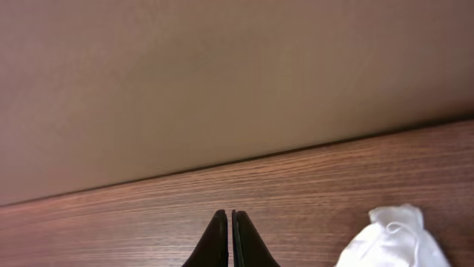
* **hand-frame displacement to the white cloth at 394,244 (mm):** right by 100, down by 54, forward by 35
